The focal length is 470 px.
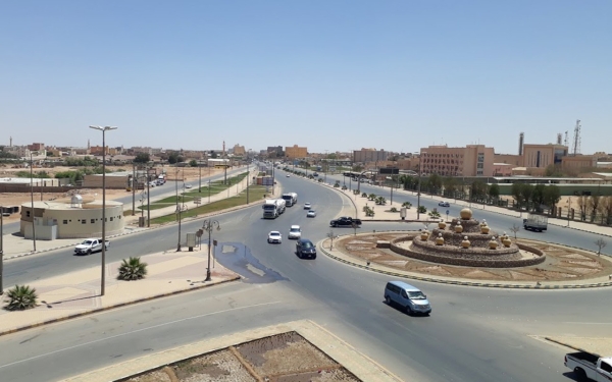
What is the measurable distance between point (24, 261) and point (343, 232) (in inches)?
1155

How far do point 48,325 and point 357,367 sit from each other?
44.1 feet

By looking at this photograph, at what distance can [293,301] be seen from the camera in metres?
24.2

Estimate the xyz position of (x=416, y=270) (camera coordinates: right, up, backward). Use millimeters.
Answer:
(7606, -5468, -32375)

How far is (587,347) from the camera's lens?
18.6m

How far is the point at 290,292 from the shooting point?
25812mm

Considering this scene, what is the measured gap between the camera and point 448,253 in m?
35.6

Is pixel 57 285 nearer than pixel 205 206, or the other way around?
pixel 57 285

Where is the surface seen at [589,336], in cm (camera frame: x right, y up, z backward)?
(1202, -619, -2000)

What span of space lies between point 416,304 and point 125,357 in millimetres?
12828

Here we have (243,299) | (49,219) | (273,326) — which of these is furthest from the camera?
(49,219)

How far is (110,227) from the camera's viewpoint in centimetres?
4588

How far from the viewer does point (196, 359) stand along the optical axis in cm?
1647

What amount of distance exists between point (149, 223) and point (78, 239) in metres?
9.90

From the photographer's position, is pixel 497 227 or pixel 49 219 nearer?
pixel 49 219

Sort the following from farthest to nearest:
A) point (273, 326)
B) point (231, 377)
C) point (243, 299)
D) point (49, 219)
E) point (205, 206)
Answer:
point (205, 206) → point (49, 219) → point (243, 299) → point (273, 326) → point (231, 377)

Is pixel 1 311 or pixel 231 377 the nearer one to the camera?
pixel 231 377

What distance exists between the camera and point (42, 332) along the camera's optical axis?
19297 millimetres

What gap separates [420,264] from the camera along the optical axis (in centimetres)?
3453

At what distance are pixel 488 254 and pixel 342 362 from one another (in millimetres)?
22019

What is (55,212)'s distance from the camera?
4334 centimetres

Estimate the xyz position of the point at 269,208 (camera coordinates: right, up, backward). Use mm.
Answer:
(-4593, -2199, -59750)

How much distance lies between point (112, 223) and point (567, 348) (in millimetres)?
40373
